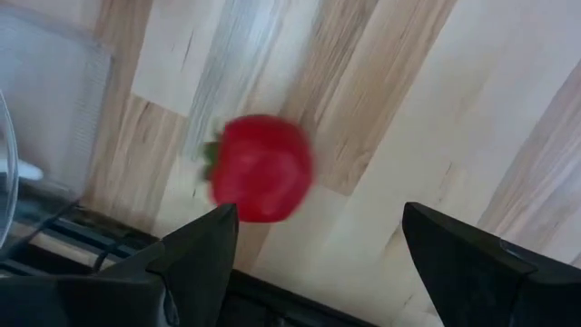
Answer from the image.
- Compared to 0.025 m, is the red tomato wider? Return a boolean.
- True
- Checking: how far is the red tomato from my camera right now, in m?
- 0.165 m.
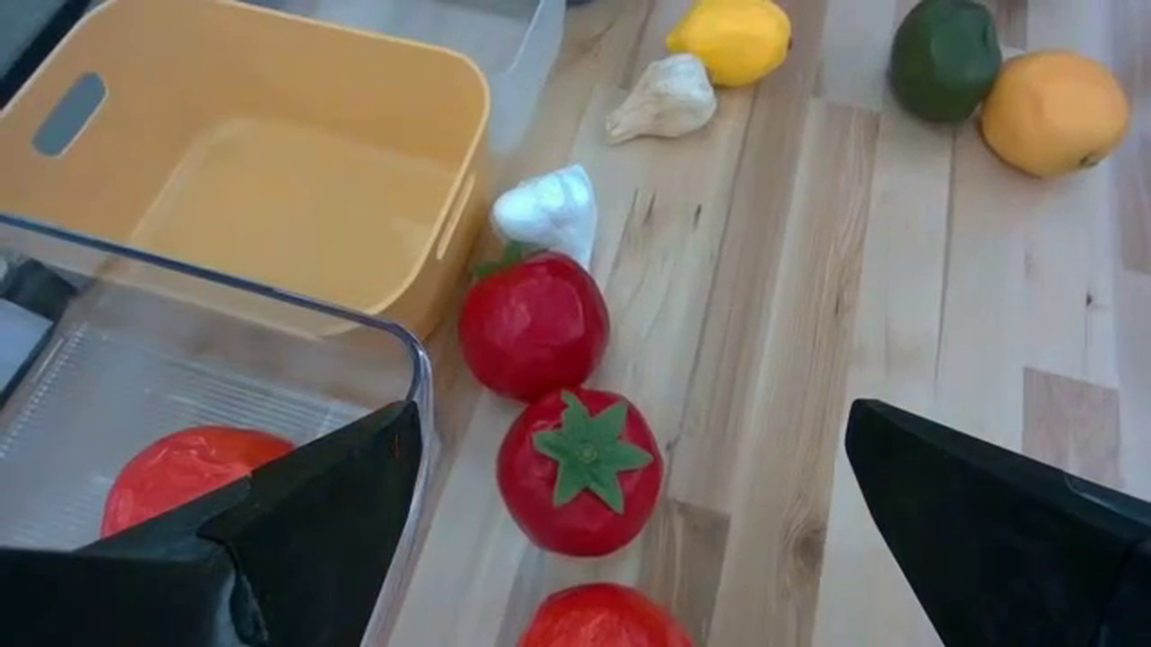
- Checking: how far is the orange fruit from my camera right now, in m?
- 0.306 m.
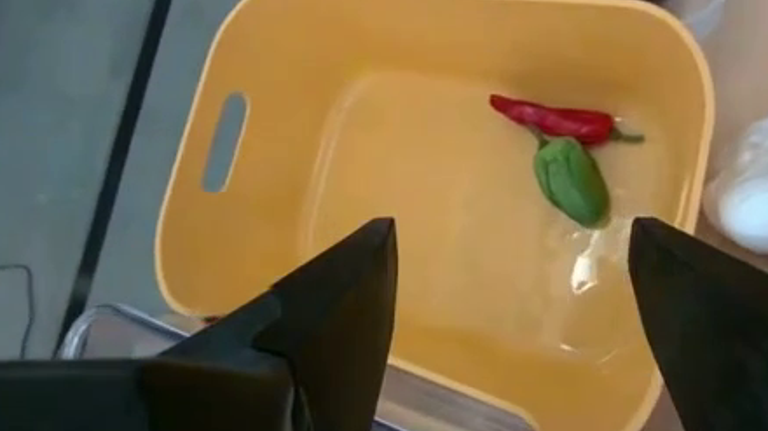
- Checking: how far is the small lumpy green plastic pepper from my camera right now, in m?
- 0.235 m.
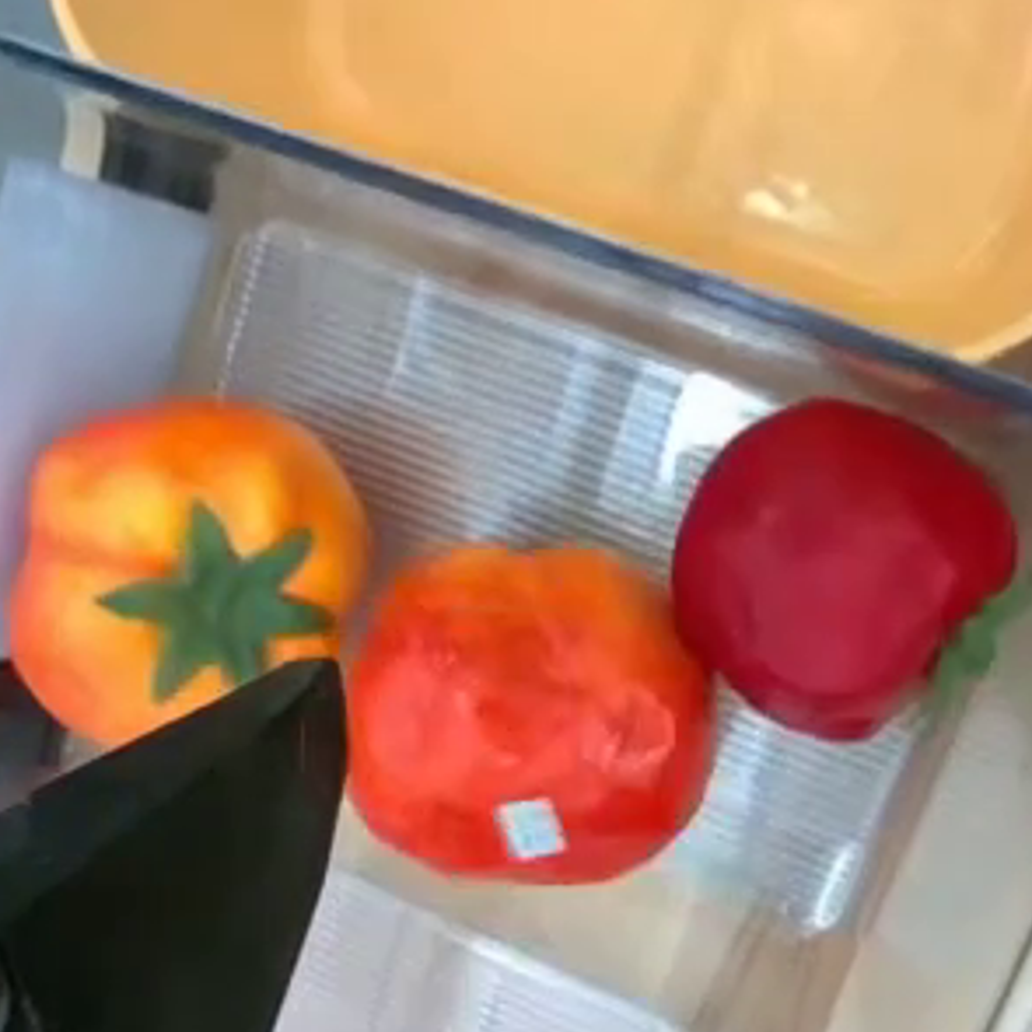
- Checking: how far is the sticker near (529, 823) from my camera right now, in m?
- 0.223 m.
